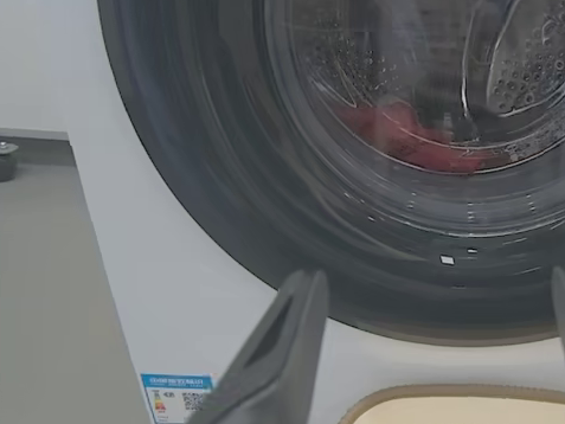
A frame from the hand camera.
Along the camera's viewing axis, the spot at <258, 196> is 0.459m out.
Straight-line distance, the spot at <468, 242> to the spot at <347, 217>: 0.099m.
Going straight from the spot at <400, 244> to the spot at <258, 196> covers 0.117m.
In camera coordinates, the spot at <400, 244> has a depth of 0.460m.
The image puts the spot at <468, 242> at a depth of 0.446m.
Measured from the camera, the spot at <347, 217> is 0.464m away.
